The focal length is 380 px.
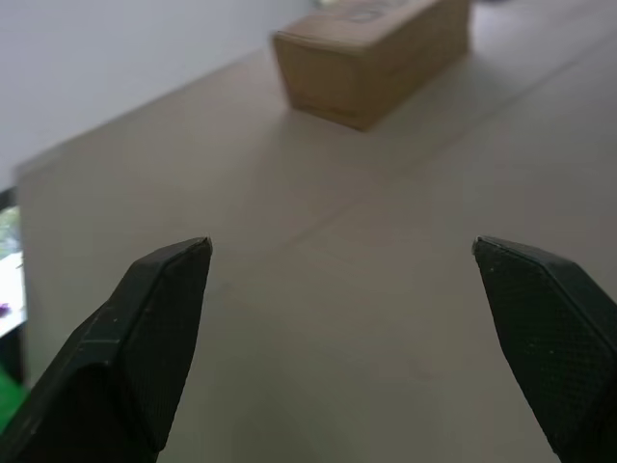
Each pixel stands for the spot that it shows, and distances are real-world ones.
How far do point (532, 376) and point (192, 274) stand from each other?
74 millimetres

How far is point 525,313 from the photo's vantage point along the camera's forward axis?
0.256 ft

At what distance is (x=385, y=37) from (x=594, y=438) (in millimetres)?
383

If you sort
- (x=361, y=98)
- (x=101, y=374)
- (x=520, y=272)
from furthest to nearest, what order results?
(x=361, y=98) → (x=520, y=272) → (x=101, y=374)

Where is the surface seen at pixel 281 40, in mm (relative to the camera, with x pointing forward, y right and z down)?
(440, -32, -224)

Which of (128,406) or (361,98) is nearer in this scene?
(128,406)

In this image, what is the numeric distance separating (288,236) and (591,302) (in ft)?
0.89

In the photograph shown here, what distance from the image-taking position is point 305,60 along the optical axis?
425 millimetres

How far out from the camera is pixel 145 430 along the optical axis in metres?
0.06

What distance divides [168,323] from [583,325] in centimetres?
7.1

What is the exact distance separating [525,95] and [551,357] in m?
0.40

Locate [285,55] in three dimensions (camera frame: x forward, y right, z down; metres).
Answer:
(0.446, -0.027, -0.210)

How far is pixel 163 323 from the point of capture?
0.07 meters

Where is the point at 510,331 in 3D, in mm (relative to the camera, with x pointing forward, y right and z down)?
(84, 45, 22)

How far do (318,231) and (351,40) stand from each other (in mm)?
200

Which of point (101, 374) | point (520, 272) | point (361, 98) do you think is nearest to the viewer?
point (101, 374)

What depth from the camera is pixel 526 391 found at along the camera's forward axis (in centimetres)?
7.8

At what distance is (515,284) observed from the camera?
82 millimetres

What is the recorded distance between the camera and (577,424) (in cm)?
6.3

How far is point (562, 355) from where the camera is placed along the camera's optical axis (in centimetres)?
6.7

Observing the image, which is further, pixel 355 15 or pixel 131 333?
pixel 355 15

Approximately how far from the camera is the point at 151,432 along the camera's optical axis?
0.07 meters

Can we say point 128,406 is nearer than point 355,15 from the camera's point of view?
Yes
